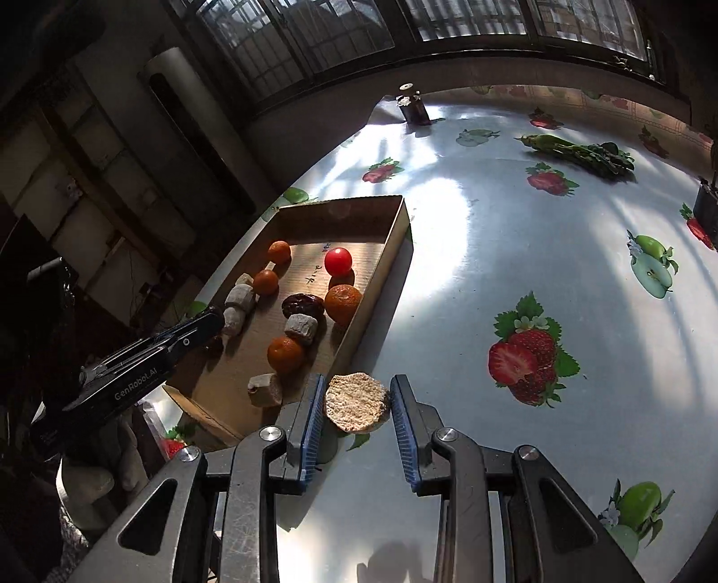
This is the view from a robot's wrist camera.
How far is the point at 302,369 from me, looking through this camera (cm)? Estimated at 24.5 cm.
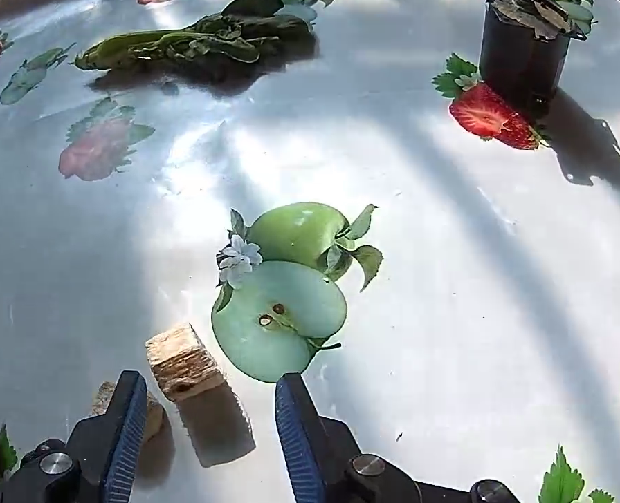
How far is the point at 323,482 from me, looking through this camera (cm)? Estimated at 7.4 cm.
